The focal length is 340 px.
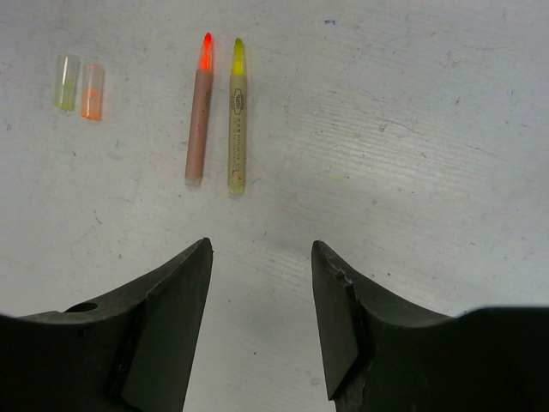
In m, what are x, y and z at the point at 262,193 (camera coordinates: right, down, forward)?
(-0.008, -0.012, 0.239)

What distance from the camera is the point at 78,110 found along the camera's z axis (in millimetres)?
263

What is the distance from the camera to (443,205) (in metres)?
0.22

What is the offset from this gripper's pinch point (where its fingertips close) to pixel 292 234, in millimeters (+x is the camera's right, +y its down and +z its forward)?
(18, 0, 88)

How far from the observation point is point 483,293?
0.21 metres

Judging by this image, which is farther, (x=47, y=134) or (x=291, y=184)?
(x=47, y=134)

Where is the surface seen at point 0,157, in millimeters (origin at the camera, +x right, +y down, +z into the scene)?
(-233, -45, 282)

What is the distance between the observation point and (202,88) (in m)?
0.23

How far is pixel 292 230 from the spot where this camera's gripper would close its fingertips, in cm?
9.0

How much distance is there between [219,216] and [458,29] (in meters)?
0.20

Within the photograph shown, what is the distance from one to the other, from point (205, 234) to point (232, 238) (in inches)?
0.82

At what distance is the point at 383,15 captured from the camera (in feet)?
0.70

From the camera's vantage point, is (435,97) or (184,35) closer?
(435,97)

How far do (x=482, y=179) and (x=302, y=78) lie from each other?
0.13 metres

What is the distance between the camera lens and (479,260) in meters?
0.21

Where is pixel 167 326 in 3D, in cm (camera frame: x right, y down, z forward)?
(-2.9, 3.1, 9.0)

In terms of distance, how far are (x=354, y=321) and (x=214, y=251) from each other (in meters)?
0.19

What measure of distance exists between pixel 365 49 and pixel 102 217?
0.758ft

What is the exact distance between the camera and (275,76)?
23.0cm

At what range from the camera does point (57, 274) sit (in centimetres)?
28.1

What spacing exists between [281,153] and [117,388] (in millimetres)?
187

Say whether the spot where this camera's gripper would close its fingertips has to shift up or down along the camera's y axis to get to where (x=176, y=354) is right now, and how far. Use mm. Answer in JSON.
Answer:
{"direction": "down", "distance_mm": 26}

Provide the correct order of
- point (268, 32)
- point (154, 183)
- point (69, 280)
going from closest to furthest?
point (268, 32) → point (154, 183) → point (69, 280)

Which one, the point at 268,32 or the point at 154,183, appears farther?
the point at 154,183

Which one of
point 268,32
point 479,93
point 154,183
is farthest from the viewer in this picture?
point 154,183

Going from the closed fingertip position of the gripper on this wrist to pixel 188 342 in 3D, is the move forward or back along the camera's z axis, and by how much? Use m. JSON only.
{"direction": "back", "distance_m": 0.036}

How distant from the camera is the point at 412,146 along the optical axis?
21.6 centimetres
